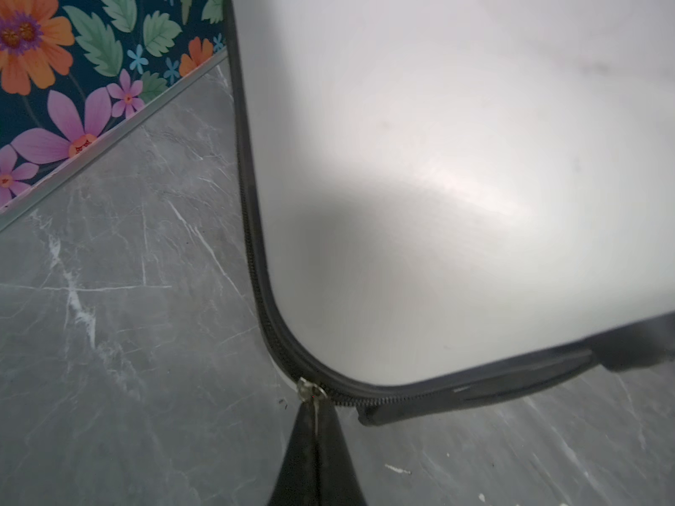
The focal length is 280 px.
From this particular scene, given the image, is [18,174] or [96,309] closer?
[96,309]

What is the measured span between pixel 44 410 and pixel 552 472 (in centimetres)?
36.2

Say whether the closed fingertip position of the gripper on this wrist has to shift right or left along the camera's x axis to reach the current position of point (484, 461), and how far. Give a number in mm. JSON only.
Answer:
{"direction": "right", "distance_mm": 115}

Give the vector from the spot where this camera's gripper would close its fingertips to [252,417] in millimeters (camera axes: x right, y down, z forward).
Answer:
(-54, 57, 103)

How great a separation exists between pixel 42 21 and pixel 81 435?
370 millimetres

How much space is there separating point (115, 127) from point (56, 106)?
67 millimetres

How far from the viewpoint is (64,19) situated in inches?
11.27

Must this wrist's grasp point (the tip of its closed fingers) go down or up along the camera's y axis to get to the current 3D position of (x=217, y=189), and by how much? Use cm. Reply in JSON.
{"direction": "up", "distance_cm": 11.6}

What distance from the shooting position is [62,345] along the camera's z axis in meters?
0.193

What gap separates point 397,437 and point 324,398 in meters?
0.157

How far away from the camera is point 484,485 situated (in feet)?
0.687

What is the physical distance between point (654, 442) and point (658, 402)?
0.042 metres

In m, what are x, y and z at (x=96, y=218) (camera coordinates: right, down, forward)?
(-0.225, -0.030, 0.253)

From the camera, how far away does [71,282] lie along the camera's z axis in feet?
0.713

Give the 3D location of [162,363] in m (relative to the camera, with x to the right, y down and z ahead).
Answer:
(-0.129, 0.076, 0.202)

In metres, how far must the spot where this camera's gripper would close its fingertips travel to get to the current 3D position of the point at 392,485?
0.147

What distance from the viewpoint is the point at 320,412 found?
83 millimetres

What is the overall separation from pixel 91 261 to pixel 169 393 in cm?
13.1

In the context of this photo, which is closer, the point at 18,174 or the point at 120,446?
the point at 120,446

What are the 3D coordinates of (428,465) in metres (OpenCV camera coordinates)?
(0.065, 0.143, 0.207)

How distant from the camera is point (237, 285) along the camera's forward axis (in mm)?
248

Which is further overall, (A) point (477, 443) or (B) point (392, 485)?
(A) point (477, 443)

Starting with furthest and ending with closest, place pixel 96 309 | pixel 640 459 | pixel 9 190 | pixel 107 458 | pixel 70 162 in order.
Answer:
pixel 70 162 → pixel 9 190 → pixel 640 459 → pixel 96 309 → pixel 107 458

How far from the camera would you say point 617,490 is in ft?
0.756

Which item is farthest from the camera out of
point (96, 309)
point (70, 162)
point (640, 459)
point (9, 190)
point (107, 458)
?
point (70, 162)

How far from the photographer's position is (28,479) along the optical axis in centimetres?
15.4

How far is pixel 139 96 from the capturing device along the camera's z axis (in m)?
0.389
